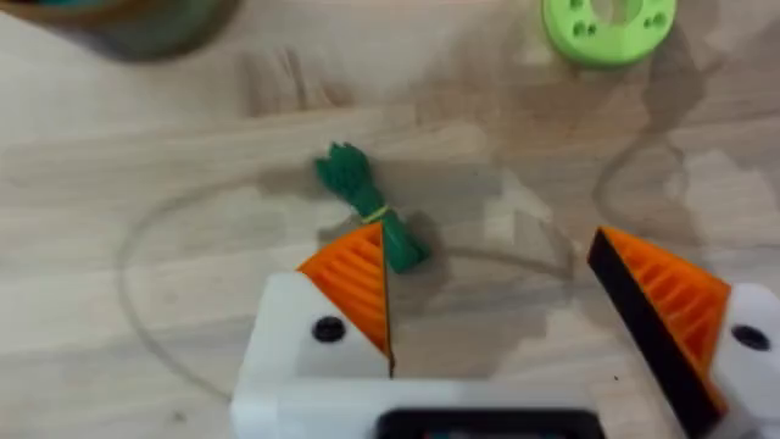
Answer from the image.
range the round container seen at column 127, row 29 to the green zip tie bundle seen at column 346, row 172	5.6 in.
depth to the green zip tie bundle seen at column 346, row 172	11.2 in.
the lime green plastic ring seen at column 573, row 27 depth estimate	12.0 in.
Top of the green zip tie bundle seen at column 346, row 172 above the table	1.1 in.
